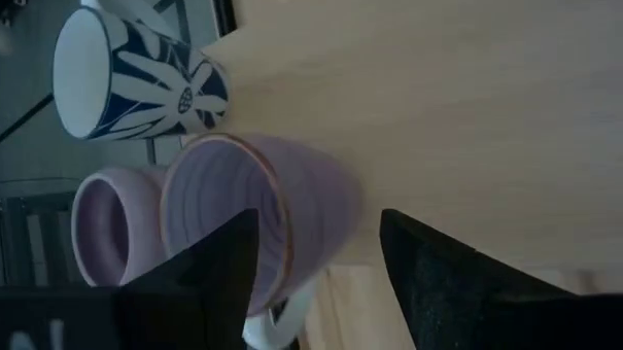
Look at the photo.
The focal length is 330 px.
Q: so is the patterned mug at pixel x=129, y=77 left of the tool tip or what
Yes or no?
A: yes
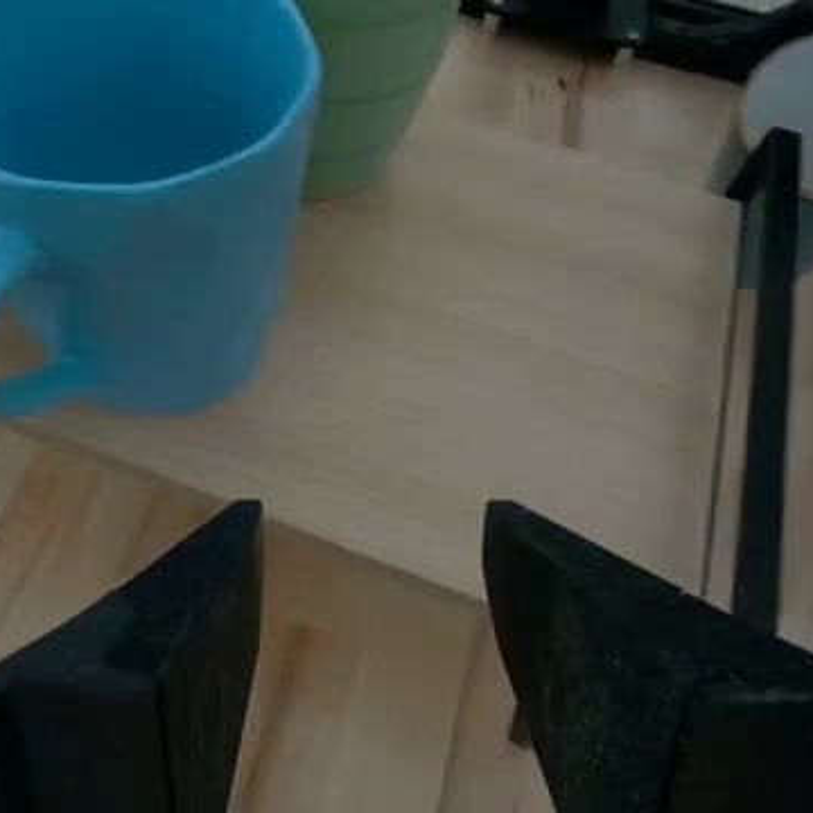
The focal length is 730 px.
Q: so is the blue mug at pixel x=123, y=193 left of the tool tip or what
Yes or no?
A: yes
